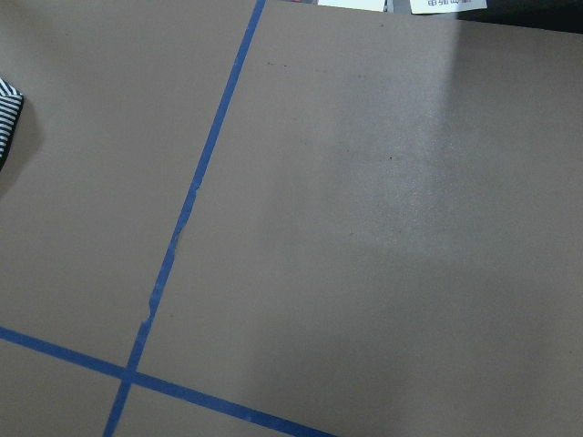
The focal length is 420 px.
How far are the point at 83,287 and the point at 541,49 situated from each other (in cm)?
48.7

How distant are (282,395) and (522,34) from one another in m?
0.401

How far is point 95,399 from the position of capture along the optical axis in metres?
0.363

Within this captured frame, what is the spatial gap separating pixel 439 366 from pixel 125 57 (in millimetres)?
442

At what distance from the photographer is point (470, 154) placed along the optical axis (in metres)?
0.379

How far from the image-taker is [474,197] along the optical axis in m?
0.368

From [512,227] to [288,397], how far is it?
23.5 centimetres

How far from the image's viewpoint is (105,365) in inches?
14.56

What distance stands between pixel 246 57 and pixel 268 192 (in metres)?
0.154

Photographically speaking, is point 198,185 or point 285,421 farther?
point 198,185

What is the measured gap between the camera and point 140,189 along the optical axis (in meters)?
0.416

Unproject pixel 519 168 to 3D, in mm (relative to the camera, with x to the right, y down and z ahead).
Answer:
(199, -42, 369)

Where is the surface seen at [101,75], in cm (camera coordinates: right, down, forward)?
(-21.0, -15.7, 46.3)

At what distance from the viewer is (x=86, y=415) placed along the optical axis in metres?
0.360

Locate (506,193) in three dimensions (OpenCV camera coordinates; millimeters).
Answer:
(186, -21, 365)

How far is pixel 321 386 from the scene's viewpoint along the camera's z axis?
13.42 inches

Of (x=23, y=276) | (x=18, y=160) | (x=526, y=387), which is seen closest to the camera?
(x=526, y=387)

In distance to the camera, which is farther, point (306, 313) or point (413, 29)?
point (413, 29)

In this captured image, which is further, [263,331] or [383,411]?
[263,331]

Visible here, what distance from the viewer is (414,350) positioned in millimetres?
339

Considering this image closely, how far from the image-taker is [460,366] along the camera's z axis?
33.1cm

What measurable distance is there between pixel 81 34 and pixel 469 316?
50.5cm

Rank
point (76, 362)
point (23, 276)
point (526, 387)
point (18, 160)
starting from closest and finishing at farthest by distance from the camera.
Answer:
point (526, 387), point (76, 362), point (23, 276), point (18, 160)
